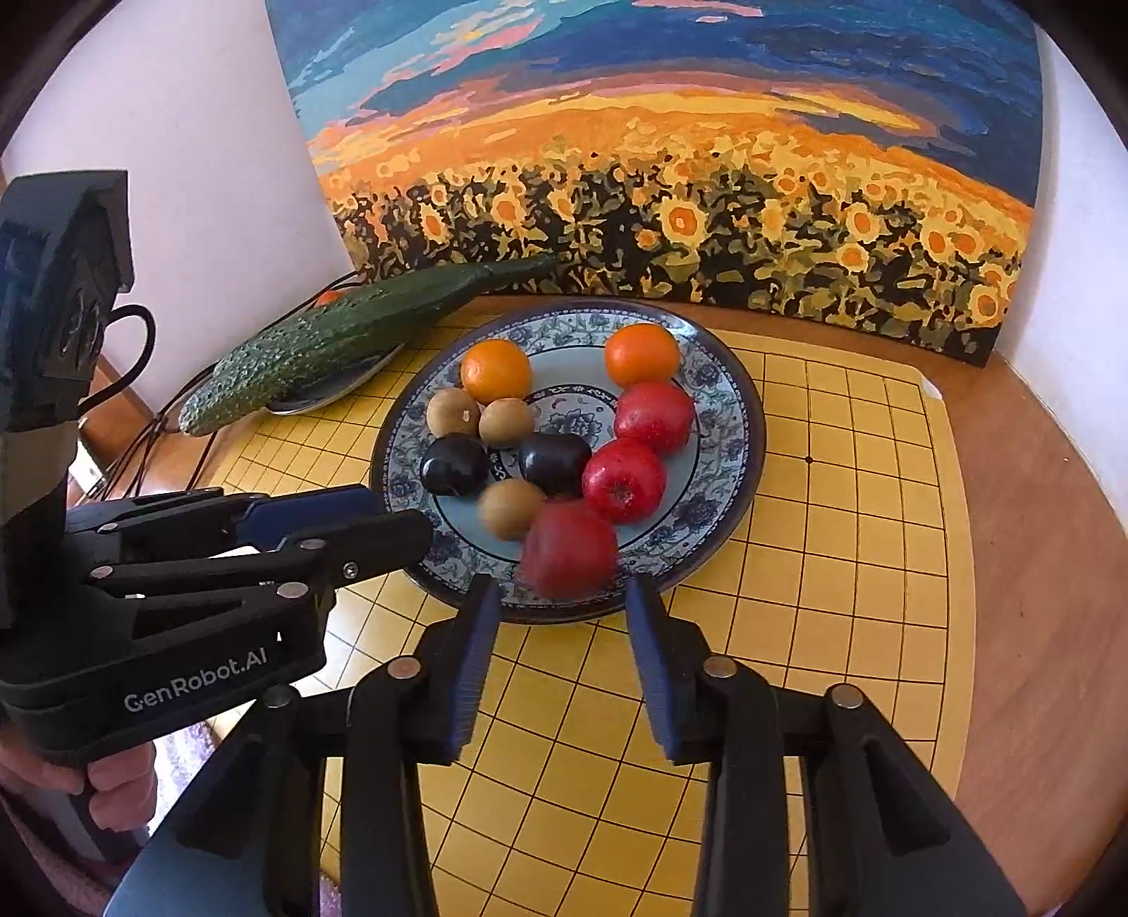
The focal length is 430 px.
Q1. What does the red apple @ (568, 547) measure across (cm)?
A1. It measures about 3.1 centimeters.

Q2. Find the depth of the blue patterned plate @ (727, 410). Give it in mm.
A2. I'd say 178 millimeters.

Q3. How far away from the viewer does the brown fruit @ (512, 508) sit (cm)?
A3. About 15.7 centimeters.

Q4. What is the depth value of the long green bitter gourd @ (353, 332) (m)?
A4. I'd say 0.223 meters.

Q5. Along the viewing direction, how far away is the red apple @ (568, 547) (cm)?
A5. About 13.4 centimeters from the camera.

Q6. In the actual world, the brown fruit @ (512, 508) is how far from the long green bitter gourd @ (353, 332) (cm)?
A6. About 15.6 centimeters, straight-line.

